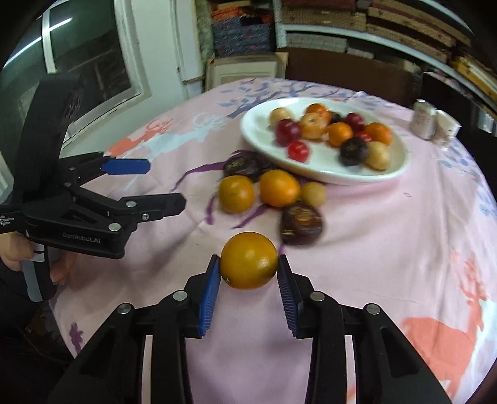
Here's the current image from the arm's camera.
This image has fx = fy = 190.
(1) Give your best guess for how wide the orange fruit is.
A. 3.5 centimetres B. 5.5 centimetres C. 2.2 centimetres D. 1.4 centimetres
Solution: A
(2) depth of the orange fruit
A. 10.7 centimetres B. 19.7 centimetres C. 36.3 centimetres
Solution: A
